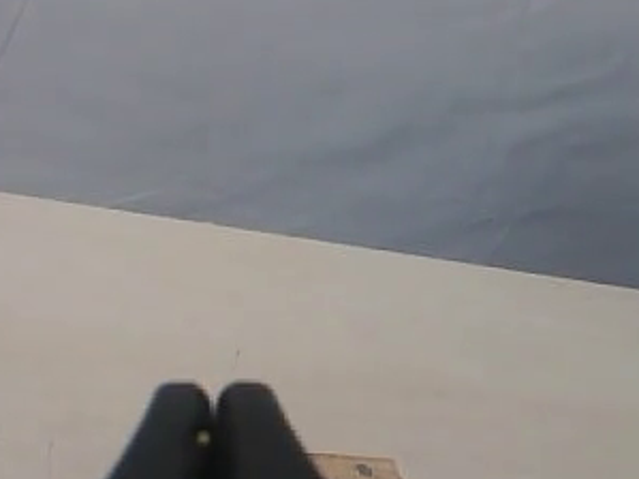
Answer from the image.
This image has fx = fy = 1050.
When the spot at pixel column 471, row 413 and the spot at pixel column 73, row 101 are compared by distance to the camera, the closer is the spot at pixel column 471, row 413.
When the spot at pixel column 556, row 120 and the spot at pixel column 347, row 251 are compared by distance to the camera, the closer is the spot at pixel column 347, row 251.
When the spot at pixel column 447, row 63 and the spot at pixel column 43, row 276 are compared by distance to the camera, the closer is the spot at pixel column 43, row 276.
